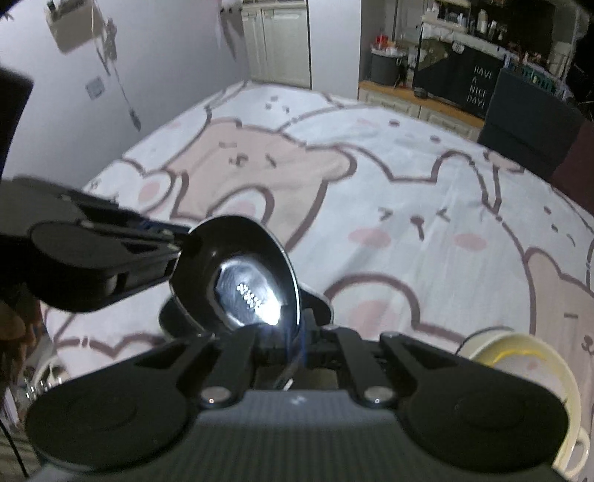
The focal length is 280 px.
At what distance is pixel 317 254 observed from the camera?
0.312 metres

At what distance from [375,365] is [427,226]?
30.4 cm

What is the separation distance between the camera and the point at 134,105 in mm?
696

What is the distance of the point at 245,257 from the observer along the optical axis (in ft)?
0.637

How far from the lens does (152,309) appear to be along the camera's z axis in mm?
279

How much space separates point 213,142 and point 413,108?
182.1 cm

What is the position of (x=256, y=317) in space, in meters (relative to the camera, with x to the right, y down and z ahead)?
(-0.029, 0.045, 0.187)

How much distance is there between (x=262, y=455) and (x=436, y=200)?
1.289ft

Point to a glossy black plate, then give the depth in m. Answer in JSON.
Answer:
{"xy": [237, 273], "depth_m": 0.195}

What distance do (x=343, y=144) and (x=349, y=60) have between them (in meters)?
1.794

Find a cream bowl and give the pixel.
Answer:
[527,367]

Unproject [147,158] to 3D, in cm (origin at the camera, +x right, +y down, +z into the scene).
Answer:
(-29.3, -18.3, 46.1)

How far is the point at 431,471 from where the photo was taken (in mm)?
32

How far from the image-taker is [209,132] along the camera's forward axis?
0.491 metres

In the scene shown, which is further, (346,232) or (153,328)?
(346,232)

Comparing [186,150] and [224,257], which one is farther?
[186,150]

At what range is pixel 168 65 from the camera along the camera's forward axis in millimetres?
709

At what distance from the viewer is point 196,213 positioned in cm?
36.1

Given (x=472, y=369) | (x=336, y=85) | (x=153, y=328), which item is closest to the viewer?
(x=472, y=369)
